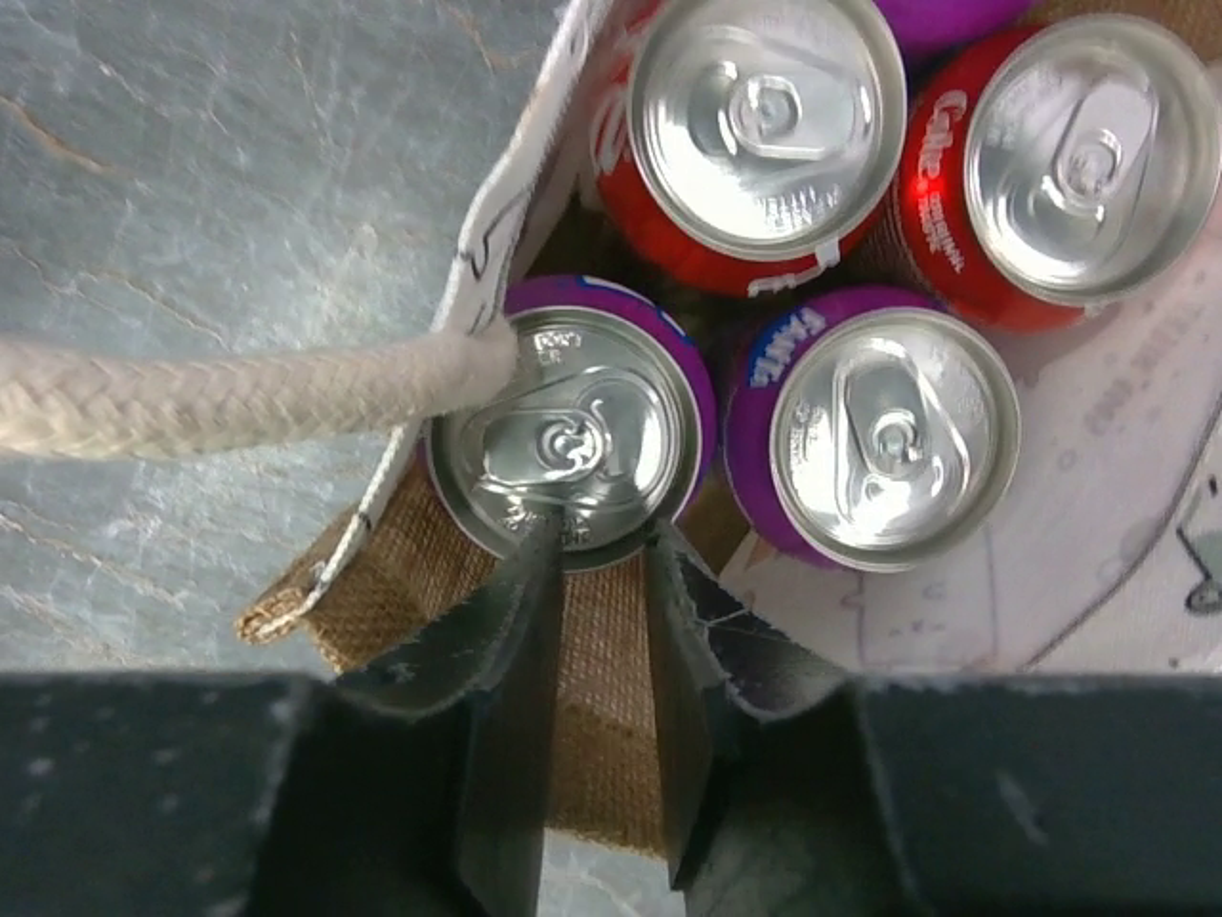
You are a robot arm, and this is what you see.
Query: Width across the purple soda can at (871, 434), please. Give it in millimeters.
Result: About 60 mm.
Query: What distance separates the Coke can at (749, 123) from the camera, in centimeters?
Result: About 13.8 cm.
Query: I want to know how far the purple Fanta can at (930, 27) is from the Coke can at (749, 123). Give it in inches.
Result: About 1.6 in.
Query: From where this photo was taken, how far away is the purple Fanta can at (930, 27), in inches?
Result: About 5.6 in.
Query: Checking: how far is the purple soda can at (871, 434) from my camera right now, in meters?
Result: About 0.152 m.
